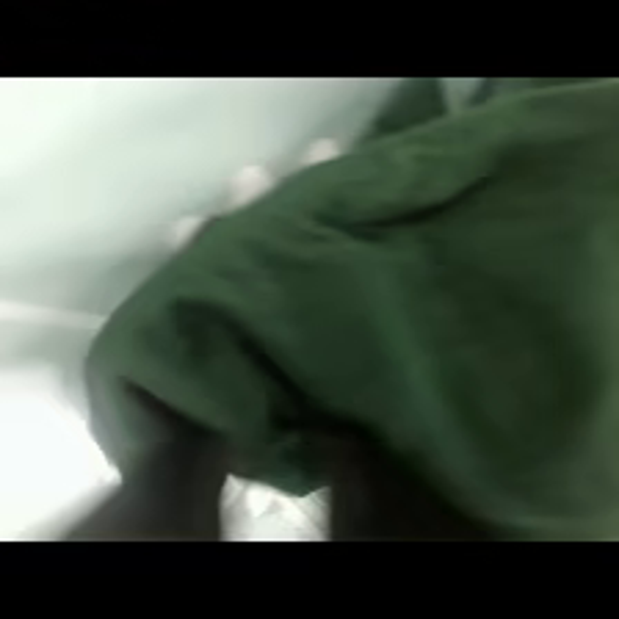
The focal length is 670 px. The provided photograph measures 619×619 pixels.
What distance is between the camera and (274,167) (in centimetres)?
17.7

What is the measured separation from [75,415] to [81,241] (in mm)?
45

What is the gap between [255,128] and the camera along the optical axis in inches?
6.67

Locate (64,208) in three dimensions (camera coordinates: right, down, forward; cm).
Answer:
(-5.0, -2.5, 14.8)

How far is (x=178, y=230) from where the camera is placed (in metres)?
0.17

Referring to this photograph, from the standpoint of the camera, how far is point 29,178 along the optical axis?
141 mm

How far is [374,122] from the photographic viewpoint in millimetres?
191

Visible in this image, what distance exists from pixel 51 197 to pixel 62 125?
1.6 cm

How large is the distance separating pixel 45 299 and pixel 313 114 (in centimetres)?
8.4

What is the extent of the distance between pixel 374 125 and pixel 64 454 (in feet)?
0.41

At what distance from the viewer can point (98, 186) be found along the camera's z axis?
151 millimetres

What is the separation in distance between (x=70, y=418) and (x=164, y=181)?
0.06m

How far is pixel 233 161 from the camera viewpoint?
0.557 ft

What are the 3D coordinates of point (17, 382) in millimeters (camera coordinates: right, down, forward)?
(-64, 15, 156)

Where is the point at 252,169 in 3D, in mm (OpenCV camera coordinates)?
(-9, -39, 172)

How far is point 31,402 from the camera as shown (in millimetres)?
160

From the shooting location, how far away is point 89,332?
16.2 centimetres

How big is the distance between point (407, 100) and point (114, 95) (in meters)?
0.09
